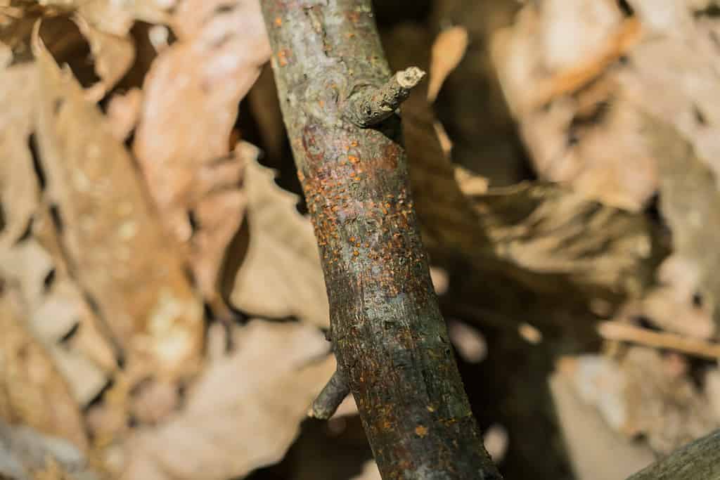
<question>Taking depth into account, what's the distance between point [654, 153] and the dead brown leaf near [117, 228]?
1: 301 mm
2: 148 mm</question>
<answer>2</answer>
<question>What's the straight distance from point [270, 363] over to point [613, 157]?
1: 114 mm
2: 229 mm</question>
<answer>1</answer>
<question>What's the distance from my viewpoint to the dead brown leaf near [117, 228]?
1: 276 mm
2: 565 mm
3: 2373 mm
4: 1158 mm</question>
<answer>1</answer>
<question>How far back from the lens is point [654, 153]?
1: 78 mm
2: 294 mm
3: 152 mm
4: 571 mm</question>
<answer>2</answer>
<question>Estimate the camera's range to point [270, 363].
1: 896 mm
2: 287 mm
3: 507 mm</question>
<answer>2</answer>
